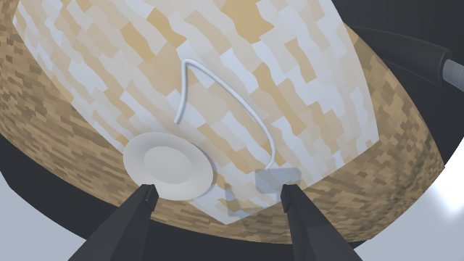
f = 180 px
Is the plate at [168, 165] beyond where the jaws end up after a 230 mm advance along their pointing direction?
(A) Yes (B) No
B
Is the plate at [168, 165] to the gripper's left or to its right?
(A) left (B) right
A
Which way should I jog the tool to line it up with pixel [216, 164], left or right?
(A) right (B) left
B
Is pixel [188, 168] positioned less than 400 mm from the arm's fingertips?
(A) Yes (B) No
A
